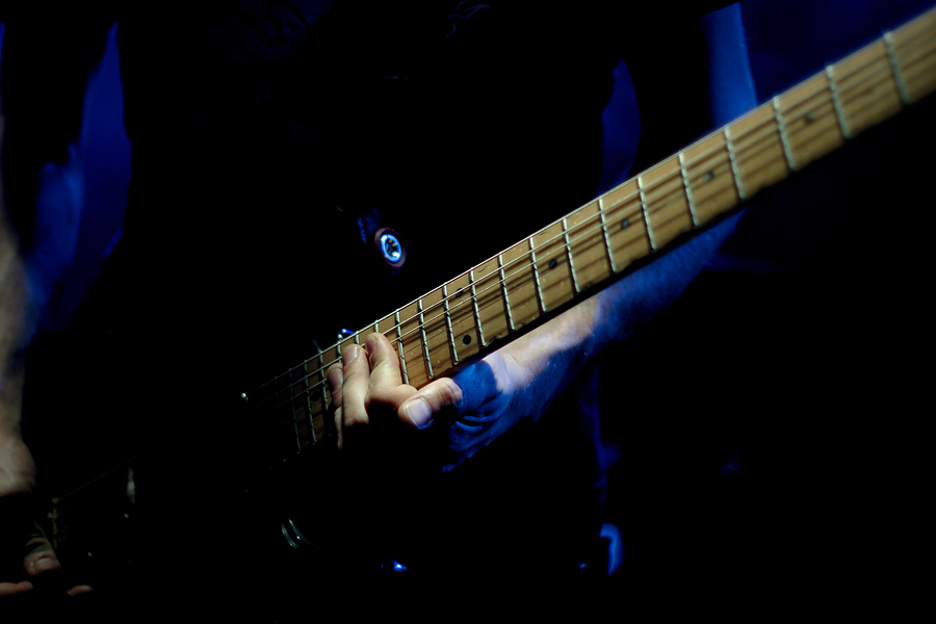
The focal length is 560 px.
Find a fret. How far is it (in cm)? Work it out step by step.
Location: (811, 120)
Endpoints: (809, 79), (812, 160)
Apparent size = sqrt((812 - 809)^2 + (160 - 79)^2) = 81 px
Real size: about 4.4 cm
Distance = focal length * real size / apparent size = 560 * 4.4 / 81 = 30.4 cm
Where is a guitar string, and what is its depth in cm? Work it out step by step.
Location: (617, 206)
Endpoints: (258, 388), (882, 55)
Apparent size = sqrt((882 - 258)^2 + (388 - 55)^2) = 707 px
Real size: about 43.6 cm
Distance = focal length * real size / apparent size = 560 * 43.6 / 707 = 34.5 cm
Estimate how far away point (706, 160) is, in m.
0.337
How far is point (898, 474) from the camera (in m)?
0.540
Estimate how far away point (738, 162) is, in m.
0.322
